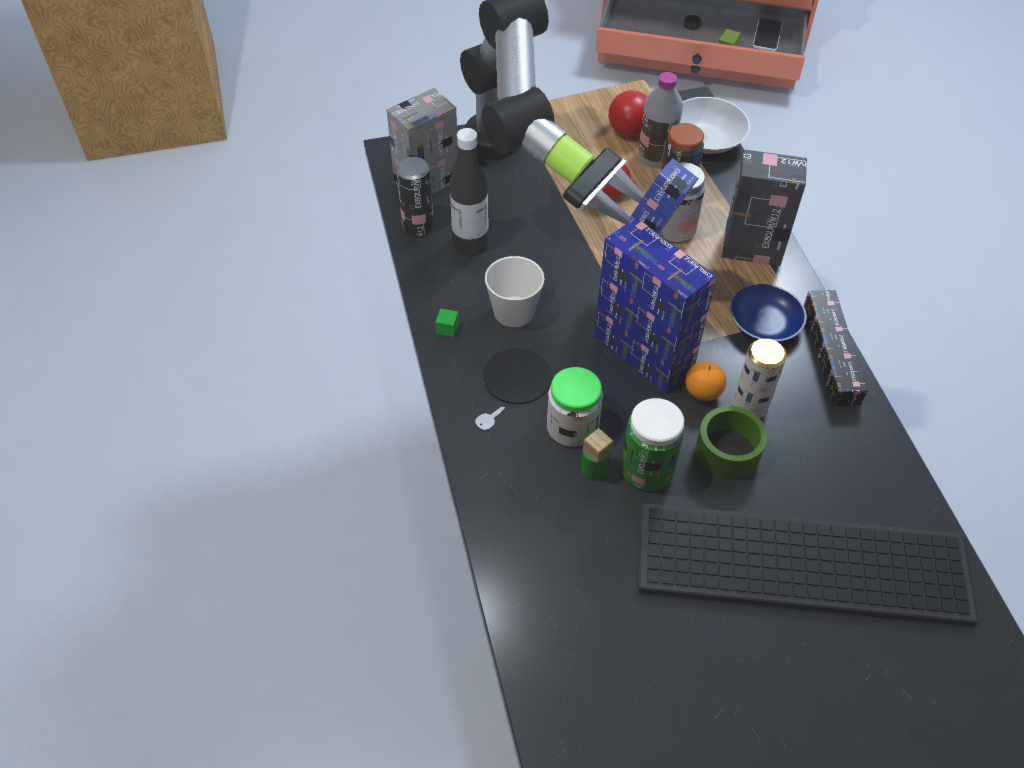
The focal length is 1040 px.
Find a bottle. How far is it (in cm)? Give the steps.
Location: (659, 120)
Edges: (653, 167), (669, 72)
Size in the image = √((669 − 653)² + (167 − 72)²) = 96 px
Actual size ≈ 17.5 cm
Depth = focal length × actual size / size in the image = 1040 × 17.5 / 96 = 189.6 cm
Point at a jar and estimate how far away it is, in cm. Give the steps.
Location: (574, 406)
Edges: (572, 446), (577, 367)
Size in the image = √((577 − 572)² + (446 − 367)²) = 79 px
Actual size ≈ 11.6 cm
Depth = focal length × actual size / size in the image = 1040 × 11.6 / 79 = 152.7 cm
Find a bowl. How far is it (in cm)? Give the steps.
Location: (768, 312)
Edges: (731, 312), (805, 312)
Size in the image = 805 − 731 = 74 px
Actual size ≈ 11.6 cm
Depth = focal length × actual size / size in the image = 1040 × 11.6 / 74 = 163.0 cm
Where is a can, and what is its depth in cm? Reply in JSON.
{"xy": [415, 196], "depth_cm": 168.3}
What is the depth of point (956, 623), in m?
1.35
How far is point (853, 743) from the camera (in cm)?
125.7
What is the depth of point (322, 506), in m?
2.20
